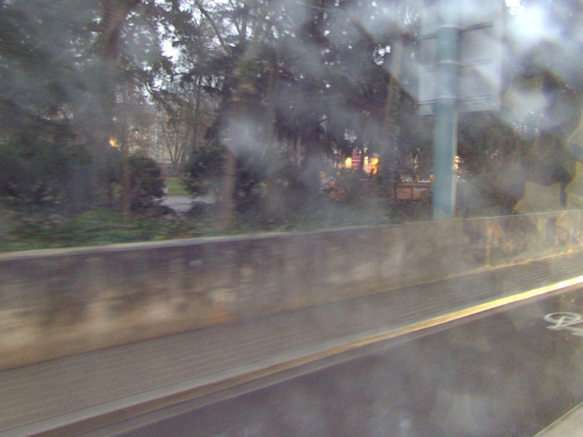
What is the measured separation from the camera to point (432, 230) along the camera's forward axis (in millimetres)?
7359

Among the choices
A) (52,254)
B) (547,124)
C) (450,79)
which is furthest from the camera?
(547,124)

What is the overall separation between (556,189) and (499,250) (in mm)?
7840

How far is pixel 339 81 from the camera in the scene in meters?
12.4

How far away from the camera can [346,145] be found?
1886 centimetres

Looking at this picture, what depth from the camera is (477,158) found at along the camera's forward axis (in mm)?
12461

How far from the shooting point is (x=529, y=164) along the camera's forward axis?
42.3ft

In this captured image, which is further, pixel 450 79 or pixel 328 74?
pixel 328 74

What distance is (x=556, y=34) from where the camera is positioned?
13765 mm

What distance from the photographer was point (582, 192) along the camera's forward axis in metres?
15.3

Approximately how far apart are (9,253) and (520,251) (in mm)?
7519

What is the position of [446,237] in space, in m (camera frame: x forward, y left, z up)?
(7.65, -2.12, -0.24)

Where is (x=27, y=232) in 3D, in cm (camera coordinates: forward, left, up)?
(813, 398, -20)

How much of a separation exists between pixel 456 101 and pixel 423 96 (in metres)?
0.76

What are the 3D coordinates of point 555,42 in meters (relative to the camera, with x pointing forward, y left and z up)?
(13.99, -6.73, 4.35)

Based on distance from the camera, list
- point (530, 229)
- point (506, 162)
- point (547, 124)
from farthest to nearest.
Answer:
point (547, 124) > point (506, 162) > point (530, 229)

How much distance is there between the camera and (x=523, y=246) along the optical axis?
9.22 meters

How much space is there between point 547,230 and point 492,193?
2228 millimetres

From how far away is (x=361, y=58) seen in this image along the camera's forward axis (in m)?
14.0

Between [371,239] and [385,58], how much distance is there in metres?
10.3

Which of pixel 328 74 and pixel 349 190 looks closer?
pixel 328 74

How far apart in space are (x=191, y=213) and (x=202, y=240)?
27.5 ft

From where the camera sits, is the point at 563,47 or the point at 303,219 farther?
the point at 563,47
